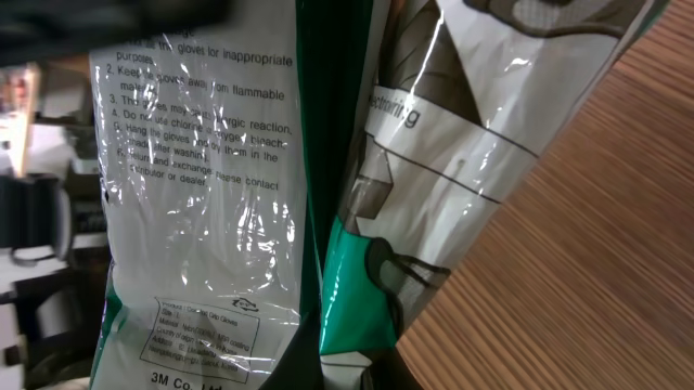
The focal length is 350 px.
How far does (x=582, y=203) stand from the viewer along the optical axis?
6.79 inches

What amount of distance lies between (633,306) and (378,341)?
158 mm

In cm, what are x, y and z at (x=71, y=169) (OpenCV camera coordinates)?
(-160.5, -14.4, 205.2)

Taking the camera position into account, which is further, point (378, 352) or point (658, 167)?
point (658, 167)

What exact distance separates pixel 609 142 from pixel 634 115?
0.01 metres

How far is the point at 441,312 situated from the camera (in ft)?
0.73

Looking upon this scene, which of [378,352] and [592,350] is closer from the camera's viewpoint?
[378,352]

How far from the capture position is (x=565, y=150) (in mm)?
177

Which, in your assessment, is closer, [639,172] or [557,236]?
[639,172]

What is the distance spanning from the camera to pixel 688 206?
0.488 ft

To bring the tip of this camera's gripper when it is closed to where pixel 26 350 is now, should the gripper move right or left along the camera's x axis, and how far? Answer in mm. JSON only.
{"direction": "left", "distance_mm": 233}

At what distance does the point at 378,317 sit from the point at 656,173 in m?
0.17

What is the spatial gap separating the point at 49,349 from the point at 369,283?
0.32m

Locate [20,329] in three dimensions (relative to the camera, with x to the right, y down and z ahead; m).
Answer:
(-0.245, 0.103, 0.264)

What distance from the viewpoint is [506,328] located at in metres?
0.20

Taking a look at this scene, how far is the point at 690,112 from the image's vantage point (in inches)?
5.82

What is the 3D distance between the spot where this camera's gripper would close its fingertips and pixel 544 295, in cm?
14.0

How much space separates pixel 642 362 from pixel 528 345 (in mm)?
47

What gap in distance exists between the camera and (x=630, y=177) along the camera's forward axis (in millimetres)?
161

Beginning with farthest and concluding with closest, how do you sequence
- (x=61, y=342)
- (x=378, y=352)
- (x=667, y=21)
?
(x=61, y=342), (x=667, y=21), (x=378, y=352)

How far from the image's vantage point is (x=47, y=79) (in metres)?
1.78

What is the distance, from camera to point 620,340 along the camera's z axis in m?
0.16

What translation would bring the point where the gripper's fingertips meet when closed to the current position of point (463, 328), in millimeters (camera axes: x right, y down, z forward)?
(73, 47, 118)

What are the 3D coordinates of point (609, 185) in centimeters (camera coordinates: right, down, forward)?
(12.7, -0.4, 16.6)

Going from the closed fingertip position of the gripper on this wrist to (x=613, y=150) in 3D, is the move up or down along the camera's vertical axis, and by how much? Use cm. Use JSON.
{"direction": "up", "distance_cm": 5.6}

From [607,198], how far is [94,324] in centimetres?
37.0

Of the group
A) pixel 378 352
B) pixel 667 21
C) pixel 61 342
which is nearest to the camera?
pixel 378 352
